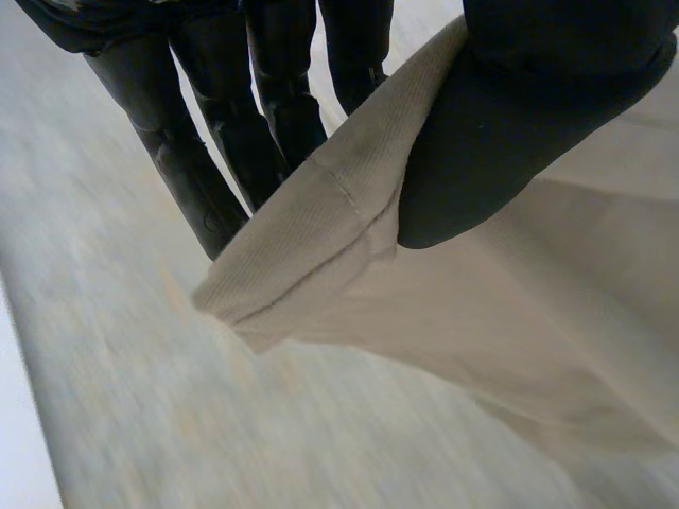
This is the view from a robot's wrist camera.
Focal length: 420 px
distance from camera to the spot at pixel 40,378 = 564 mm
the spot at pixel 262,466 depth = 530 mm
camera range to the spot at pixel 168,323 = 591 mm
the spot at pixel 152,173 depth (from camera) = 590 mm
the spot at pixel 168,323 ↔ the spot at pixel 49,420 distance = 197 mm
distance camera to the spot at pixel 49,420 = 557 mm
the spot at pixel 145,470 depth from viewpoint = 536 mm
